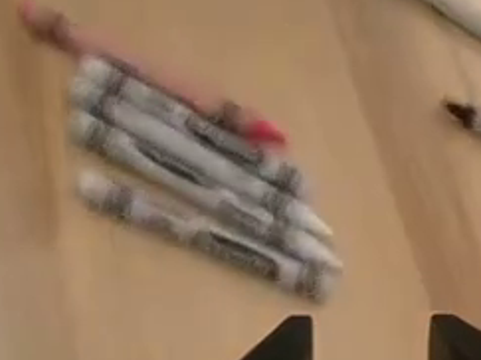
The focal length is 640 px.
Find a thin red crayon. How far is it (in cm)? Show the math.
Location: (50, 26)
Opposite edges: (18, 9), (284, 142)
Apparent size = √((284 - 18)² + (142 - 9)²) = 297 px
Physical size ≈ 9.4 cm
Distance from the camera = focal length × physical size / apparent size = 640 × 9.4 / 297 = 20.3 cm
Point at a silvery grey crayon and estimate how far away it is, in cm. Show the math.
Location: (111, 196)
Opposite edges: (77, 184), (332, 289)
Apparent size = √((332 - 77)² + (289 - 184)²) = 276 px
Physical size ≈ 8.1 cm
Distance from the camera = focal length × physical size / apparent size = 640 × 8.1 / 276 = 18.8 cm
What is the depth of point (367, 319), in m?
0.203
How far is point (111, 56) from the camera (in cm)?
20.4
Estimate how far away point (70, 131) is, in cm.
19.5
